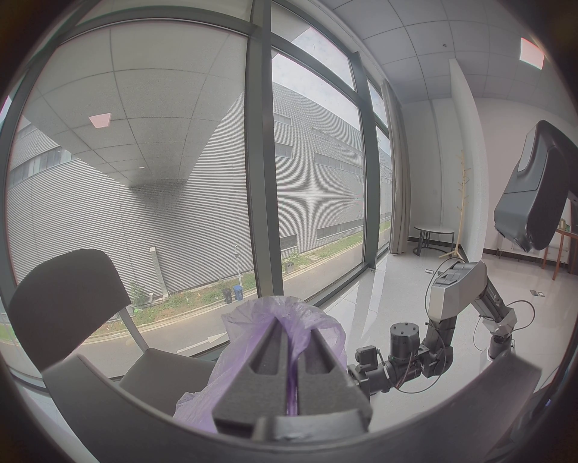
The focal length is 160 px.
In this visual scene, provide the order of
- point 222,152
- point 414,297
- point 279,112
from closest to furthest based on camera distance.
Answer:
point 222,152
point 279,112
point 414,297

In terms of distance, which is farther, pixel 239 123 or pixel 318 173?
pixel 318 173

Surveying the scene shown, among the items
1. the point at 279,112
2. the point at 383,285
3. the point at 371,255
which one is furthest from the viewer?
the point at 371,255

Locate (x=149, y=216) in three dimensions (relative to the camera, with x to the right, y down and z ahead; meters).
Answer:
(-0.583, -0.066, 0.519)

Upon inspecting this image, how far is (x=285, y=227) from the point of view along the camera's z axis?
98.9 centimetres

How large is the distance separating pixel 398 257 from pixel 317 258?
1.681 m

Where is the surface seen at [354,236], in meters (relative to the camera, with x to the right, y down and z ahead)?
(0.719, 0.045, 1.625)

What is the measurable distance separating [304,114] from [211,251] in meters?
1.107

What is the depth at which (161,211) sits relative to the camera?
0.550 meters

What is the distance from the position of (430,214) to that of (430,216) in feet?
0.119

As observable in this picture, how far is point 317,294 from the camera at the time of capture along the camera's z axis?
128.3 cm

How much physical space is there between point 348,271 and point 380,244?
3.148 ft

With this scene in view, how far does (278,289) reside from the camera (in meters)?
0.795

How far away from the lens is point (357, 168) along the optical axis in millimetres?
1544

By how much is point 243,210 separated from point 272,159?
0.996 feet

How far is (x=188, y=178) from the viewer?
1.976 feet

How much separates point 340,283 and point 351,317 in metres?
0.428

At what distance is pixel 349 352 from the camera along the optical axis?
0.743 m

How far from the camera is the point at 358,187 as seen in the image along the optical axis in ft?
5.269

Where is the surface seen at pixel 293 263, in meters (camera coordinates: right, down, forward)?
(0.032, 0.215, 1.063)

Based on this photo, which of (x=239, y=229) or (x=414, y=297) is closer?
(x=239, y=229)

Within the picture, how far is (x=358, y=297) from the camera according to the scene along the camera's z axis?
1.275 m

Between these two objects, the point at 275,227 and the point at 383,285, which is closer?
the point at 275,227
